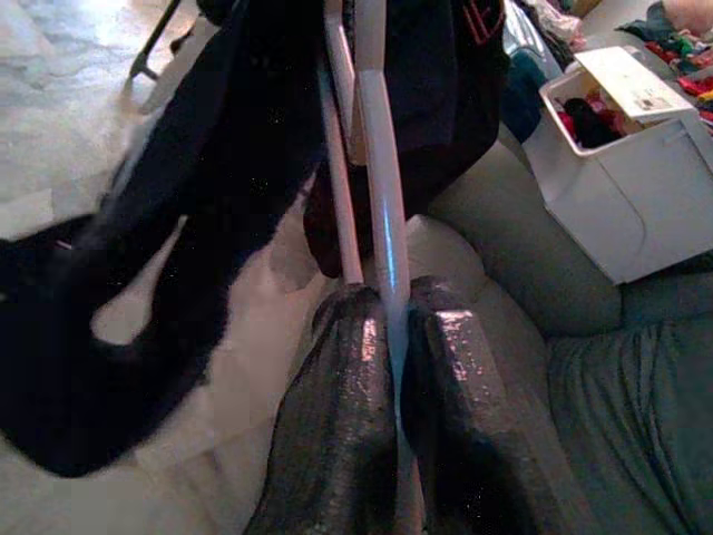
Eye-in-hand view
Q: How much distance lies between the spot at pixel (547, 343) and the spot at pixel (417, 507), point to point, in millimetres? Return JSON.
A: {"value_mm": 978}
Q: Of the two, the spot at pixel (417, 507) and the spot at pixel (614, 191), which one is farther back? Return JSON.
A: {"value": "spot at pixel (614, 191)"}
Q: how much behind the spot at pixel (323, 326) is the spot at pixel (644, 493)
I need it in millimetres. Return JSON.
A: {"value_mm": 643}
